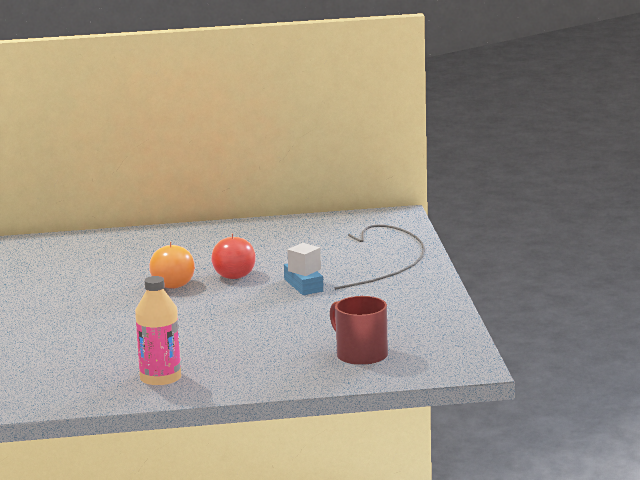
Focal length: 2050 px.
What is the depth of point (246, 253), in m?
3.54
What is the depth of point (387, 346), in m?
3.24
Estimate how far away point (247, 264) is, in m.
3.54
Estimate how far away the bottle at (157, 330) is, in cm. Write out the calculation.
Actual size ≈ 16.9 cm
Endpoints: (153, 276), (161, 384)
Apparent size = √((161 − 153)² + (384 − 276)²) = 108 px
Depth = focal length × actual size / apparent size = 2050 × 16.9 / 108 = 320.8 cm
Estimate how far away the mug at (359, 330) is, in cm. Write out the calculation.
Actual size ≈ 8.1 cm
Endpoints: (335, 331), (387, 329)
Apparent size = √((387 − 335)² + (331 − 329)²) = 52 px
Depth = focal length × actual size / apparent size = 2050 × 8.1 / 52 = 319.3 cm
